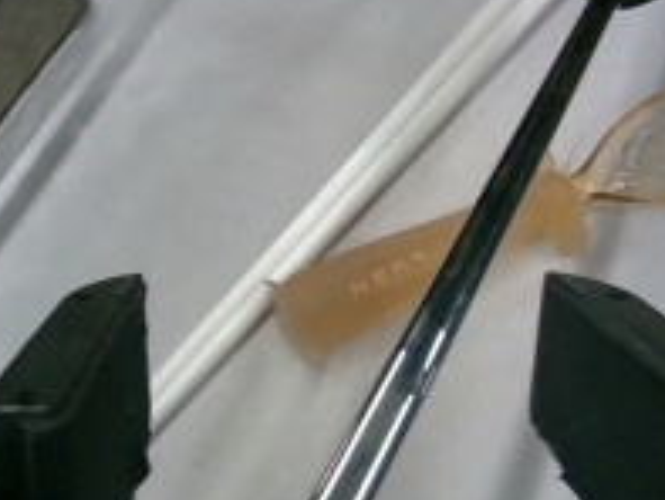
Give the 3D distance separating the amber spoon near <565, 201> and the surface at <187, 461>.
0.109 m
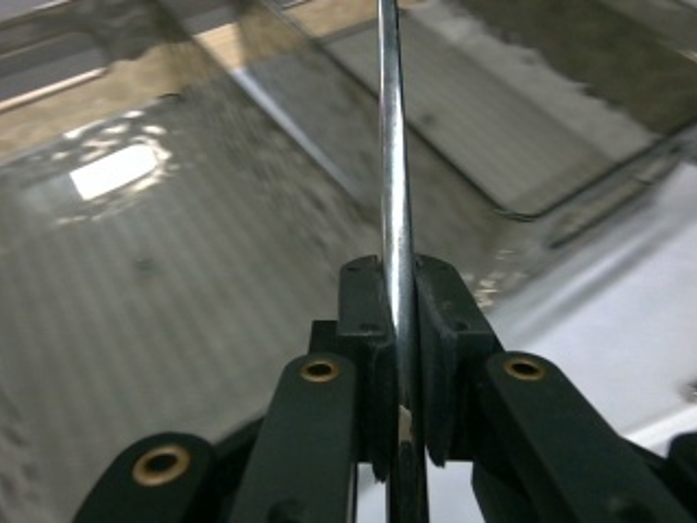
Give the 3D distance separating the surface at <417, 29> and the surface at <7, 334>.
0.344 m
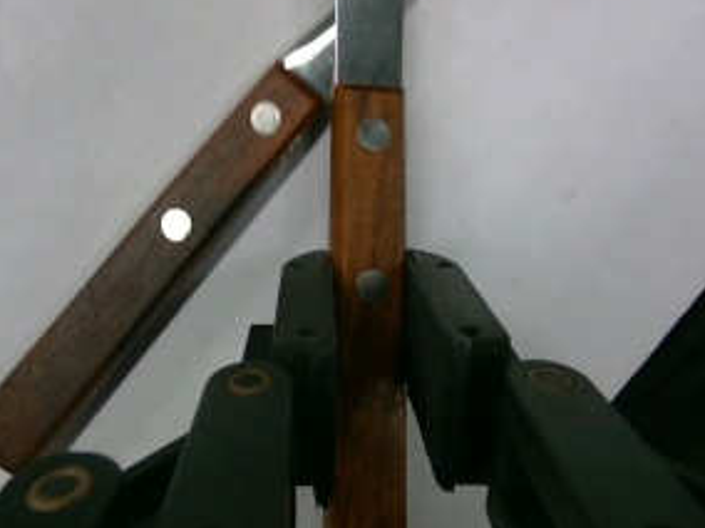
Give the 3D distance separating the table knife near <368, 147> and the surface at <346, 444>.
0.048 m
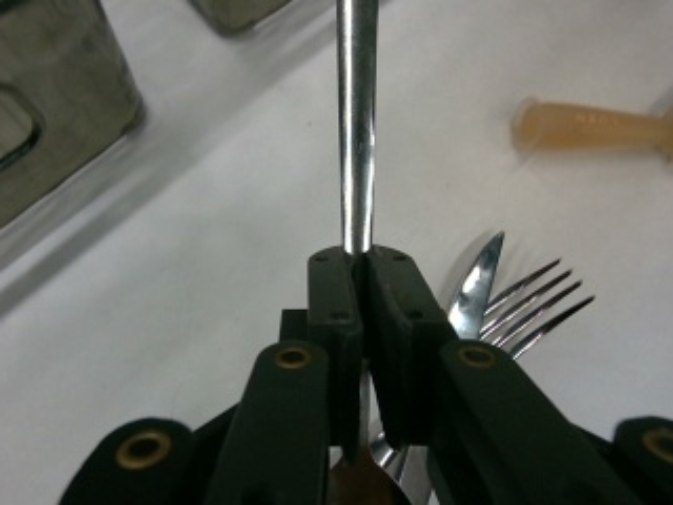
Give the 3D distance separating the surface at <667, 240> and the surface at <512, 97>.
0.089 m
